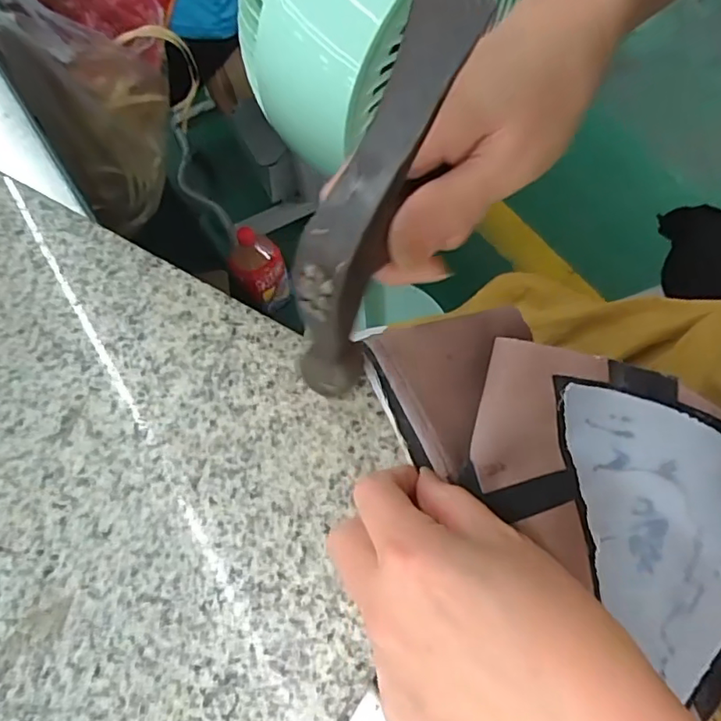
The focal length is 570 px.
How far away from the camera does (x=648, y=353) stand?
1.355 ft

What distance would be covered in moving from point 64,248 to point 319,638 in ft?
0.81

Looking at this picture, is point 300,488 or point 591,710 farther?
point 300,488

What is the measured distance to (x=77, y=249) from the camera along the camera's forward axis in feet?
1.04

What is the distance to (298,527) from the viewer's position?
0.25 m

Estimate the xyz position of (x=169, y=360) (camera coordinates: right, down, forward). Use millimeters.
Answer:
(-95, 0, 284)

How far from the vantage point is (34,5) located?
0.50 meters

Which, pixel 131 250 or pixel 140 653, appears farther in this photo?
pixel 131 250

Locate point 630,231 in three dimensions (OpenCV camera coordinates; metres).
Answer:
(0.700, -0.335, 1.471)

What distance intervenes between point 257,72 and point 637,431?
360 millimetres

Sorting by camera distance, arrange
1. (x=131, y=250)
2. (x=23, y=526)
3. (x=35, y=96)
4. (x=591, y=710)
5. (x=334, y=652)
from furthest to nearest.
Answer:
(x=35, y=96)
(x=131, y=250)
(x=23, y=526)
(x=334, y=652)
(x=591, y=710)

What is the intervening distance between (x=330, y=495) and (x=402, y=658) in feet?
0.29

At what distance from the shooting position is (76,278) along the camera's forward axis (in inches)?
12.17

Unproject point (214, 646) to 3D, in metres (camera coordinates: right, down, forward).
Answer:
(-0.059, 0.115, 0.229)

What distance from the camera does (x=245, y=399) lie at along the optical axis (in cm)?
27.4

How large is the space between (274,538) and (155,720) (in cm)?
8.0

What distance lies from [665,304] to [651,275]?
1169 mm

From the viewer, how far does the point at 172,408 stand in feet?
0.90

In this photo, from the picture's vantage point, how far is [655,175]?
1.43 metres

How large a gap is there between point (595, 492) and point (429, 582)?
11.1 centimetres

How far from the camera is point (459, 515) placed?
20.5 centimetres

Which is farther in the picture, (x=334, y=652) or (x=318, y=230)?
(x=334, y=652)

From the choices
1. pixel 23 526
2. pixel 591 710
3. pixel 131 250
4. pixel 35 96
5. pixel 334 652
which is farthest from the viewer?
pixel 35 96
